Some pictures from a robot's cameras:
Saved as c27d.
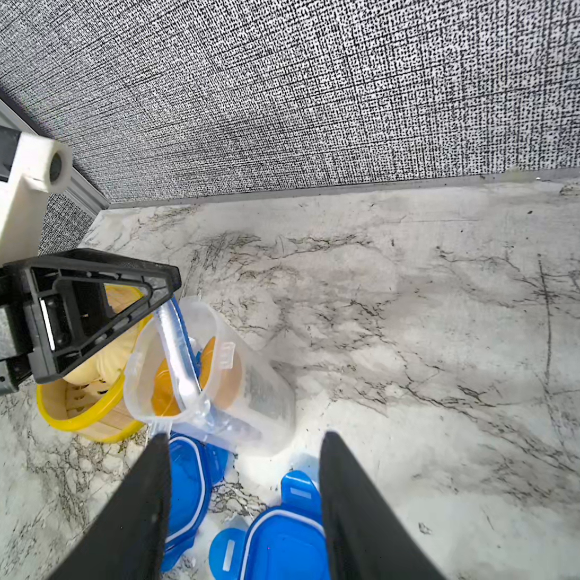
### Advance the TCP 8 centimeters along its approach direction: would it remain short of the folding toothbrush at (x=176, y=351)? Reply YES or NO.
YES

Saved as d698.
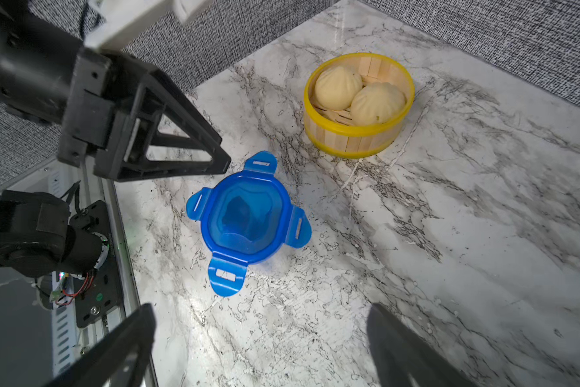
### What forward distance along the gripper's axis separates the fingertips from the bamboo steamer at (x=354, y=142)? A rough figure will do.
27 centimeters

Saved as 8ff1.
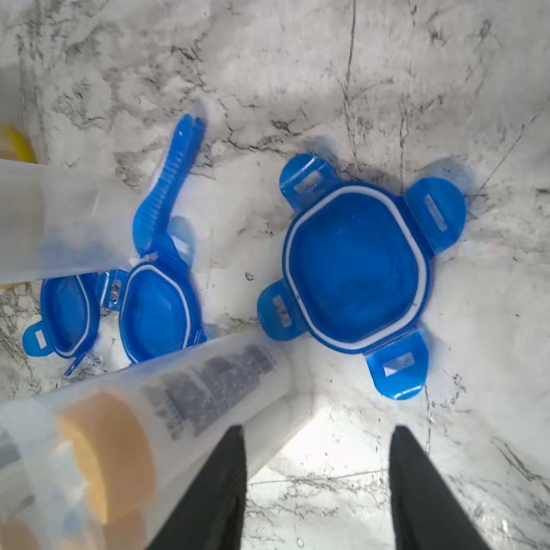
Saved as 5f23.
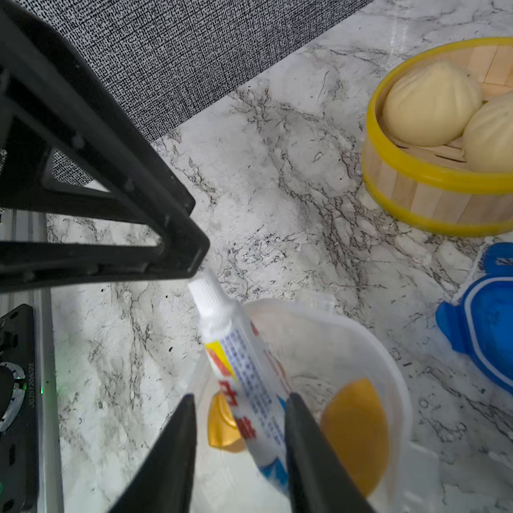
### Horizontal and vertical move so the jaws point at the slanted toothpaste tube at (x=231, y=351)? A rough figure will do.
Left: 0 centimeters / up: 1 centimeter

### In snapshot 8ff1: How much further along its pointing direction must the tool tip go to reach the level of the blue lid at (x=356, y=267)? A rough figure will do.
12 centimeters

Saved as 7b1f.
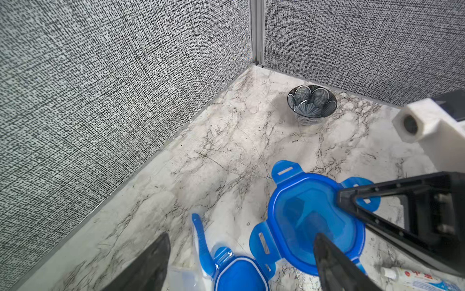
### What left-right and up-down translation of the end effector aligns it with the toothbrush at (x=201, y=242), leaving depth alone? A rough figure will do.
Left: 6 centimeters / down: 18 centimeters

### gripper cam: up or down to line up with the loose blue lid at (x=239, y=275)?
Down

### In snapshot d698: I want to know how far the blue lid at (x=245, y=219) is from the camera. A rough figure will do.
20 centimeters

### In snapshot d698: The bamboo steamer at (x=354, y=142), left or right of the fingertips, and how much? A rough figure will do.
Right: 14 centimeters

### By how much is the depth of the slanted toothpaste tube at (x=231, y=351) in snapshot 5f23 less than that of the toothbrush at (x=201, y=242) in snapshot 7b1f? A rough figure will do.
18 centimeters

